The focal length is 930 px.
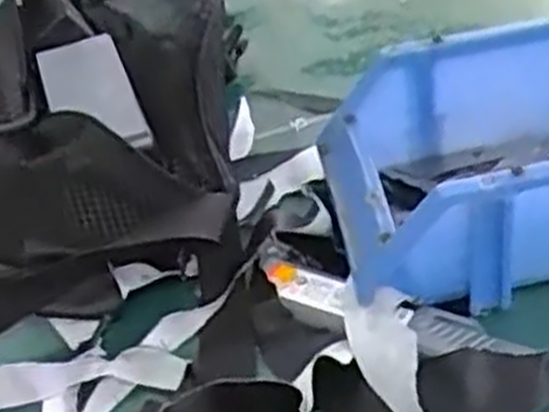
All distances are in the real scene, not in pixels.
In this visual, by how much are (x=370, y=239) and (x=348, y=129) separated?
83 mm

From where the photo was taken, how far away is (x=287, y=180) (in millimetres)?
524

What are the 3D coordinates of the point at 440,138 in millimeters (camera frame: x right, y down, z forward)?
(91, -37, 507)

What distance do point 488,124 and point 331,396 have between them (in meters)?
0.19

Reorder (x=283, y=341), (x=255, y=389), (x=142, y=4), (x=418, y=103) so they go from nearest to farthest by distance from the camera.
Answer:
(x=255, y=389) → (x=283, y=341) → (x=418, y=103) → (x=142, y=4)

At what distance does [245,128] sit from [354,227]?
149 millimetres

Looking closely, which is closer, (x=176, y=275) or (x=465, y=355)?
(x=465, y=355)

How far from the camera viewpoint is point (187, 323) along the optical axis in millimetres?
441

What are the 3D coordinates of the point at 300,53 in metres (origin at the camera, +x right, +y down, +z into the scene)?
(0.018, -0.107, 0.647)

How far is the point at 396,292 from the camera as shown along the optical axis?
1.367ft

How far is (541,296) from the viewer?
0.43 metres

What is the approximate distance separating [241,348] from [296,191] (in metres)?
0.12

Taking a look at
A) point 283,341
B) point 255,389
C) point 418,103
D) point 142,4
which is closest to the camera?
point 255,389

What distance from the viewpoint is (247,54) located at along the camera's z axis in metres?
0.64

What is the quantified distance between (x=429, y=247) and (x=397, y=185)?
10.4cm

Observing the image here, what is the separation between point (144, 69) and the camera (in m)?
0.60

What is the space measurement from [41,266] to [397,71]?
0.20m

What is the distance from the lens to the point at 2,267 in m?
0.48

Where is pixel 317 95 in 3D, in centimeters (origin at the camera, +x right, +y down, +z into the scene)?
(2.8, -7.1, 59.3)

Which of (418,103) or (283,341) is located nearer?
(283,341)

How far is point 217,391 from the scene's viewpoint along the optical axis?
0.39 metres

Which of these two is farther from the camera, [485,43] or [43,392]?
[485,43]

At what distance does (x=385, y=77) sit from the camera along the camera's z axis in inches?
18.64
